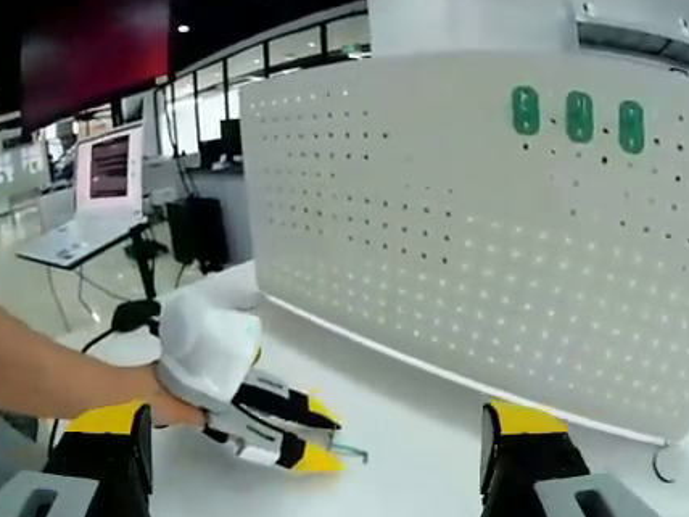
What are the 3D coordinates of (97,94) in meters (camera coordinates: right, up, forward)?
(-0.539, 0.365, 0.540)

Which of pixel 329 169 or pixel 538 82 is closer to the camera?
pixel 538 82

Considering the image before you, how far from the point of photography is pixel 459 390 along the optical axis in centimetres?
37.7

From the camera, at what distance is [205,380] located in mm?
218

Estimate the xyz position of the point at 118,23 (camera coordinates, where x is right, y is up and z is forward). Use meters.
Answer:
(-0.472, 0.507, 0.475)

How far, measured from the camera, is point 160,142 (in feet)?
15.469

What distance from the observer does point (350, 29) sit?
324.6cm

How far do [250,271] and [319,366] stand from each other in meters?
0.351

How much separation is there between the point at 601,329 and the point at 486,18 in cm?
271.8

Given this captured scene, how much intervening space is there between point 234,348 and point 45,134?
5.369 meters

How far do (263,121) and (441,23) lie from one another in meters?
2.482

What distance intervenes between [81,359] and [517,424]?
289mm

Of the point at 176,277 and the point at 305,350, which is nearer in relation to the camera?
the point at 305,350

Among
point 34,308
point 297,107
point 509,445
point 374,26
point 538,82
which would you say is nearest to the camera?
point 509,445

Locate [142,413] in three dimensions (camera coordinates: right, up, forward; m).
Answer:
(-0.065, -0.052, 0.089)

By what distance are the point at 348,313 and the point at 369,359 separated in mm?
75

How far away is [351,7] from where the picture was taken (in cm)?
306.3

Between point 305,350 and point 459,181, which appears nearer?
point 459,181

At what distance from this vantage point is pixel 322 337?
49.3 centimetres

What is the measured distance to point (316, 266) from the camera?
491 millimetres

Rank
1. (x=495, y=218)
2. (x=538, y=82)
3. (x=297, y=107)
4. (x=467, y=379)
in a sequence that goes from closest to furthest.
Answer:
(x=538, y=82) < (x=495, y=218) < (x=467, y=379) < (x=297, y=107)

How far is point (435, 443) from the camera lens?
0.306 meters

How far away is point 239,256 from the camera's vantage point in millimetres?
2592
